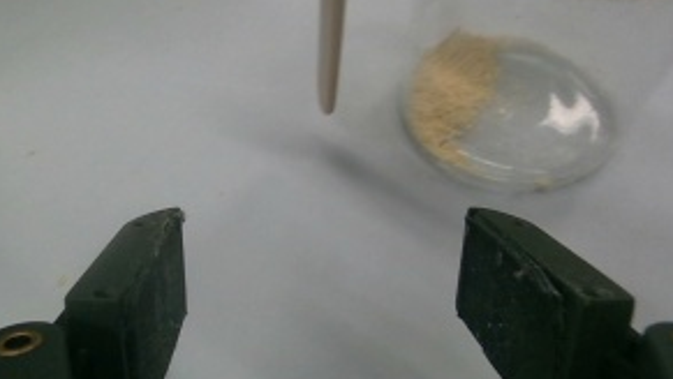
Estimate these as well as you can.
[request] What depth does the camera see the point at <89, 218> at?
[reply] 17.5 centimetres.
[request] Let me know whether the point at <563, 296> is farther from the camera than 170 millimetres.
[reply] No.
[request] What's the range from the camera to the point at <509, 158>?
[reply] 18.2 centimetres.
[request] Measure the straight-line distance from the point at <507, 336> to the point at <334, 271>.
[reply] 8.0 centimetres.
